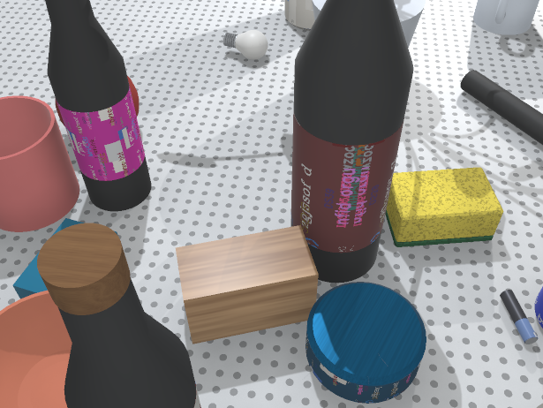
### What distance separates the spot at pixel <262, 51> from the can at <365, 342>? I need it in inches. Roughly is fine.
16 in

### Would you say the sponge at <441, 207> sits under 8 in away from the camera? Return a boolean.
false

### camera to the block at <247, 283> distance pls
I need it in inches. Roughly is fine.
16 in

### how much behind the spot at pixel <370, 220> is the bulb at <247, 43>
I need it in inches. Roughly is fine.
10 in

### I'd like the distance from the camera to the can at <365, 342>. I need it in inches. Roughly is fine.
16 in

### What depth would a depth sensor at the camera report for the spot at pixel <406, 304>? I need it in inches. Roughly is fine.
17 in

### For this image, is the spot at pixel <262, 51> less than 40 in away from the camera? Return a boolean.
true

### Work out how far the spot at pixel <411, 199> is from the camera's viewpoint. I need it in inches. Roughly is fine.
19 in

